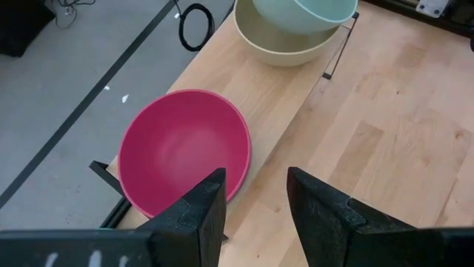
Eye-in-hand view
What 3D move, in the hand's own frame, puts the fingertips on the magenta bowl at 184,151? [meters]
Move the gripper 0.080 m left, 0.068 m down and 0.185 m forward.
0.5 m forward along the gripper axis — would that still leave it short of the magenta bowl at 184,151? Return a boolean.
False
